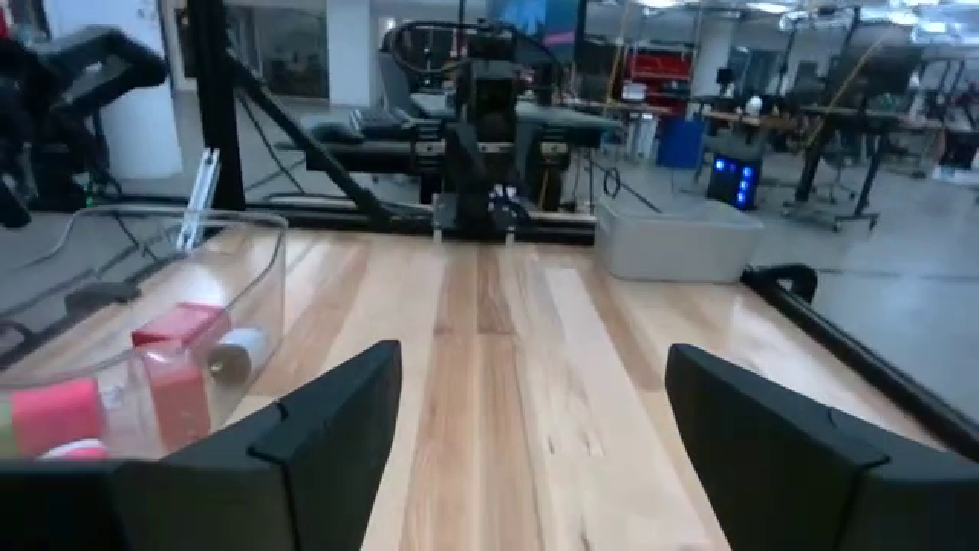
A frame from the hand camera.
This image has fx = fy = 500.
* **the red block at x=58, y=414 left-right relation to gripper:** left
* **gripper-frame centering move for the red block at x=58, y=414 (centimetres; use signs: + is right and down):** -26.9, 12.3
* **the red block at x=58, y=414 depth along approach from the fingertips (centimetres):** 15.1
